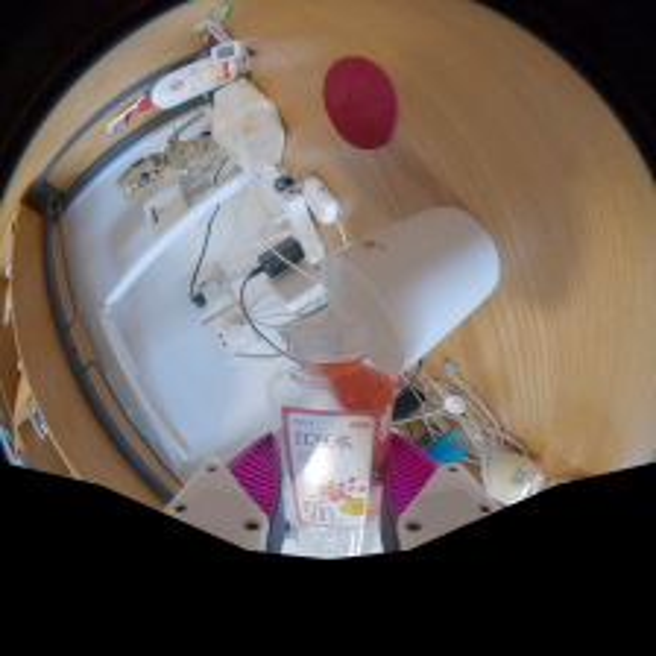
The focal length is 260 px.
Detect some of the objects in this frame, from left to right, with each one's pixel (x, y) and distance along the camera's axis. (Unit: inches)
small white box: [168, 206]; 14.2 in
black power adapter: [279, 259]; 14.6 in
small white box: [297, 291]; 14.0 in
white computer mouse: [317, 197]; 10.4 in
white cylindrical container: [414, 279]; 4.3 in

